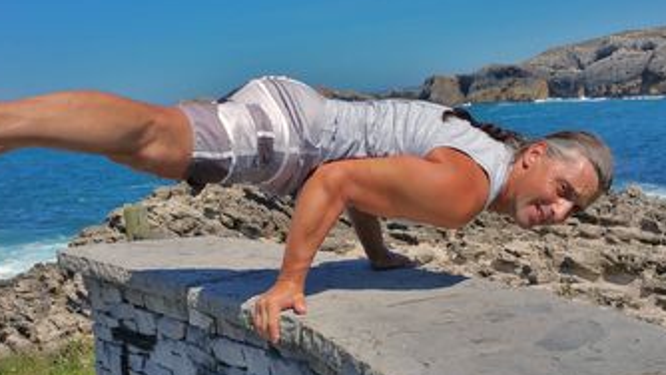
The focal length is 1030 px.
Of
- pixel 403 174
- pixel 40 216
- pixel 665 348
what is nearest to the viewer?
pixel 665 348

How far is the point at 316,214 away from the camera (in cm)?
384

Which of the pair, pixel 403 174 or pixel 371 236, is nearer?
pixel 403 174

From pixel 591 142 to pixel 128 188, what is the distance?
203 ft

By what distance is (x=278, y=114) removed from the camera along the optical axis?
13.9ft

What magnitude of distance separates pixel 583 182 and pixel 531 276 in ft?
33.4

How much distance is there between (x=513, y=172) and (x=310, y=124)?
0.85m

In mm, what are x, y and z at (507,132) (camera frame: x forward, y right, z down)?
(4352, 733, -229)

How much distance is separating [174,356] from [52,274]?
12.0 meters

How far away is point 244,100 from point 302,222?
2.29 feet

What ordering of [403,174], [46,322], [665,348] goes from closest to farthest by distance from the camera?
[665,348] → [403,174] → [46,322]

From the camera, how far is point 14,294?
1591 cm

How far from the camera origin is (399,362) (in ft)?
10.2

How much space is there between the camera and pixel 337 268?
508 centimetres

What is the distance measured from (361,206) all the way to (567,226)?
14789 millimetres

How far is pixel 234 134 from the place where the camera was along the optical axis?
4129mm

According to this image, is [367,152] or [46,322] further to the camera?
[46,322]

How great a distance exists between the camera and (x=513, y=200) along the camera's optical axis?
403 cm

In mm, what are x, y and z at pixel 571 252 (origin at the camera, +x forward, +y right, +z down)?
(14875, 3439, 938)

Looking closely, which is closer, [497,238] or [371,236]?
[371,236]

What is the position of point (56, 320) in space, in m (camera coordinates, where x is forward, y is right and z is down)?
(14.45, -3.94, 1.89)

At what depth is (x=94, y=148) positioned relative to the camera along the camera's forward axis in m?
3.80

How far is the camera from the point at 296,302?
12.6ft
